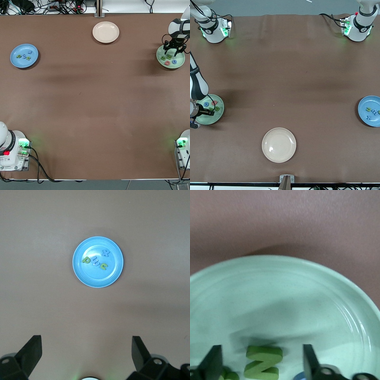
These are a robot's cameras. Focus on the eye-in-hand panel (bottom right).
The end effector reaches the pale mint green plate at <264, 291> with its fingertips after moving 0.3cm right, 5.4cm up and 0.7cm back.
